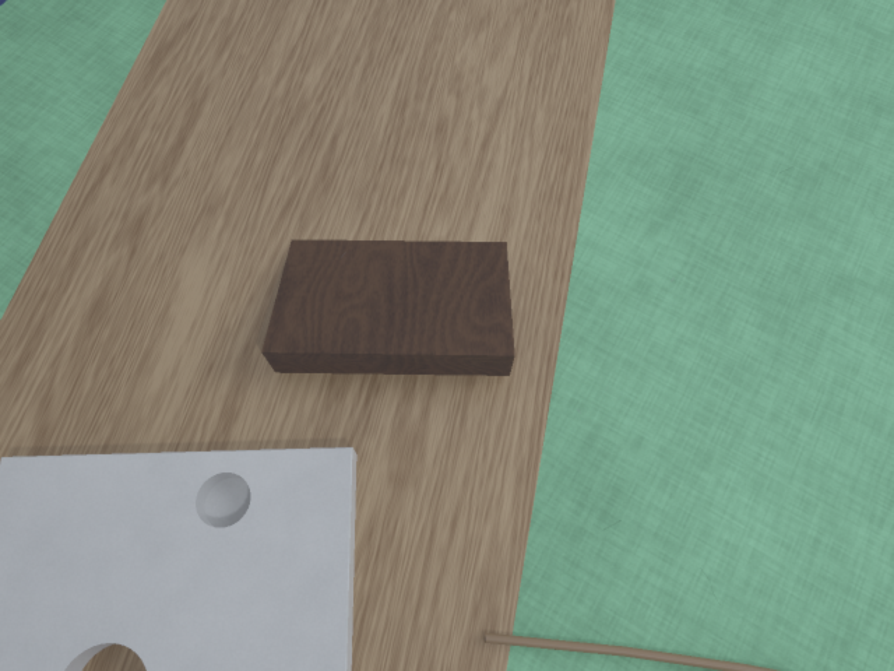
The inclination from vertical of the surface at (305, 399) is 90°.
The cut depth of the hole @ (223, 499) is 1.0 centimeters.
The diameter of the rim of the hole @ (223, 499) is 2.0 centimeters.
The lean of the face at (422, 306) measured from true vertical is 70°.
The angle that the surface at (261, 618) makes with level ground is 0°.
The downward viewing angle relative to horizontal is 67°.
